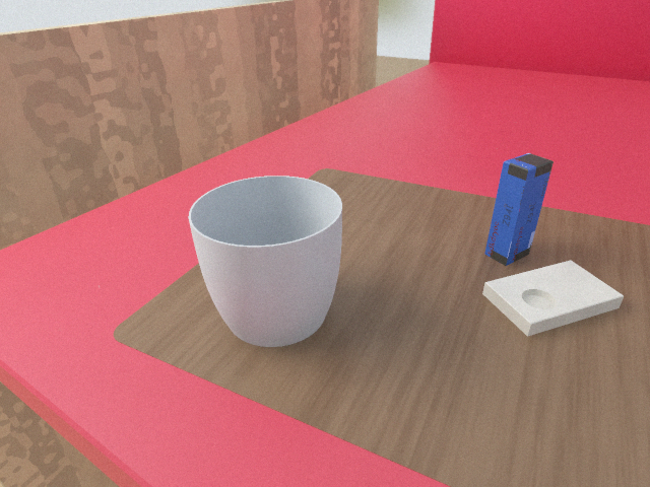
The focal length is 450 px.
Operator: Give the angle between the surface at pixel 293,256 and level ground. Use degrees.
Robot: Roughly 90 degrees.
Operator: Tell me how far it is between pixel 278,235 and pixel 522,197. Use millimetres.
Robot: Roughly 157 millimeters.
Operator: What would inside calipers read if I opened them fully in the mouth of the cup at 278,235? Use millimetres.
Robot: Roughly 78 millimeters.
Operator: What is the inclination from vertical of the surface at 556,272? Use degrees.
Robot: Roughly 90 degrees.
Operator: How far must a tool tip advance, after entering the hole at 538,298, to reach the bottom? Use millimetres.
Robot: Roughly 5 millimeters.
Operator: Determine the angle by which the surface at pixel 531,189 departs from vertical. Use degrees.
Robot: Roughly 0 degrees.
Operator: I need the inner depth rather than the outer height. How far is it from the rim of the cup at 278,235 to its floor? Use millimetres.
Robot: Roughly 69 millimeters.
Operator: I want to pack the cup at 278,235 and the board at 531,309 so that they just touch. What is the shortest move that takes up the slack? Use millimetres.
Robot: Roughly 95 millimeters.
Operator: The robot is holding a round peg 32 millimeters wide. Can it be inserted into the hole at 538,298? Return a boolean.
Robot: False
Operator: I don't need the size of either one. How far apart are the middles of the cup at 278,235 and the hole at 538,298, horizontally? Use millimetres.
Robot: Roughly 157 millimeters.
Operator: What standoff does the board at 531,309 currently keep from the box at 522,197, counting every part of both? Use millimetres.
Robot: Roughly 19 millimeters.
